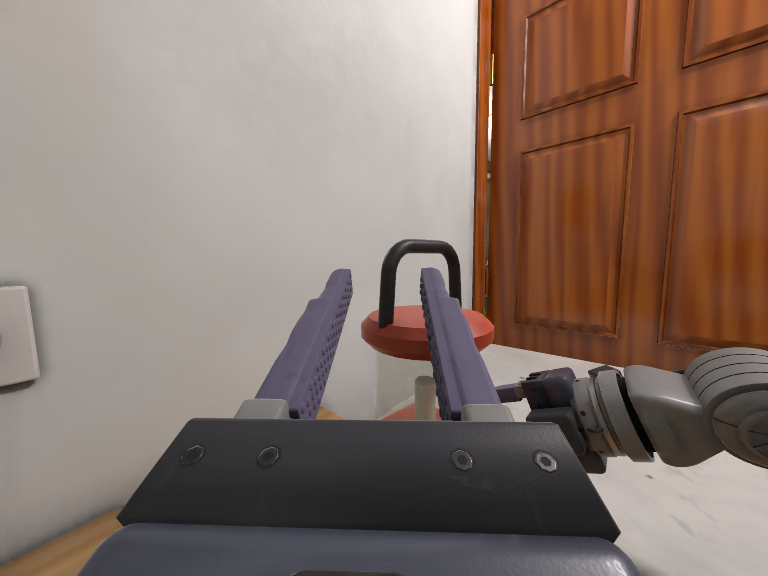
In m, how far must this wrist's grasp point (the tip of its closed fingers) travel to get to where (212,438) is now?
0.122

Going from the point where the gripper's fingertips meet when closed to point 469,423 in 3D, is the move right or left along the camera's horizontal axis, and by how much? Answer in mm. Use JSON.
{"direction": "right", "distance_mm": 17}

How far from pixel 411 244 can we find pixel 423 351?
2.75 inches

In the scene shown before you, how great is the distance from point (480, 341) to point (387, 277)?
69mm

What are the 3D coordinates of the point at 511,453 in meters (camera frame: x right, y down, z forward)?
(0.024, 0.031, 0.053)

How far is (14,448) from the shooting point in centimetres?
24.7

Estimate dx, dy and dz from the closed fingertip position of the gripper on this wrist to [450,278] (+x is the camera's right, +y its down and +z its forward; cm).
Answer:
(5.3, -0.3, 5.9)

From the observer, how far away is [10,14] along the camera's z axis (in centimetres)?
23.3

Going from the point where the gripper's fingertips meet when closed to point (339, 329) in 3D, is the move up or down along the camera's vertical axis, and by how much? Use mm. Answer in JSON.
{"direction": "down", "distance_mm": 23}

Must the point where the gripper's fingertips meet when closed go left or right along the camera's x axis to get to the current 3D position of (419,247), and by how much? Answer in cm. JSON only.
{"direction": "right", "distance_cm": 2.3}

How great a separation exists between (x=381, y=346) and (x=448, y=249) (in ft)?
0.302

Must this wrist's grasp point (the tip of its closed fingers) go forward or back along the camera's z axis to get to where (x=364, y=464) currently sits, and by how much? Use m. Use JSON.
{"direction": "back", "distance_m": 0.116}

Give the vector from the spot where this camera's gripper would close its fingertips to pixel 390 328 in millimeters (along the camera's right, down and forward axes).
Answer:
(3, 29, 5)

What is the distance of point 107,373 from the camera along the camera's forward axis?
0.290 m

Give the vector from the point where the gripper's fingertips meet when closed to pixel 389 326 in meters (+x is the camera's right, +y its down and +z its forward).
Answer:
(0.002, 0.028, 0.007)

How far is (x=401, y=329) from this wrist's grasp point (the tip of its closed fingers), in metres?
0.031

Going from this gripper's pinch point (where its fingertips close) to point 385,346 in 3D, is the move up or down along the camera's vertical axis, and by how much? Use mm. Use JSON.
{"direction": "down", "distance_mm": 40}

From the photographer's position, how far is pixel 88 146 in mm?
271

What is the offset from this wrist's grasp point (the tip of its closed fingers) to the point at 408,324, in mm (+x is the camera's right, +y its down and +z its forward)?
(14, 27, 8)

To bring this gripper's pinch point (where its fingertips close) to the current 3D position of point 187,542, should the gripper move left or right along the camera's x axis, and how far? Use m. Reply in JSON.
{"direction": "left", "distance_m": 0.031}
